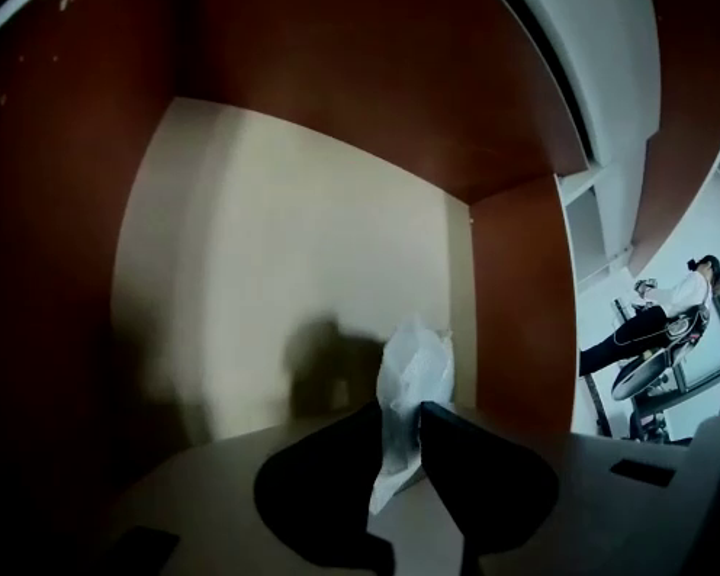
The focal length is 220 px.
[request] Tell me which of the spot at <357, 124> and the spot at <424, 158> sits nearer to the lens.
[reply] the spot at <357, 124>
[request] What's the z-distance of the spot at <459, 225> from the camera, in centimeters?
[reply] approx. 21.0 cm
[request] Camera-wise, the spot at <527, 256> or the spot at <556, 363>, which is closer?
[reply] the spot at <556, 363>
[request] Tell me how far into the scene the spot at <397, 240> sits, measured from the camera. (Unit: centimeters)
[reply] approx. 17.6 cm
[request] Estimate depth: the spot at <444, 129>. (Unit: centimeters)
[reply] approx. 13.6 cm
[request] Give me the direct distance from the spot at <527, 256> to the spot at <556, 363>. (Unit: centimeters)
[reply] approx. 10.0 cm
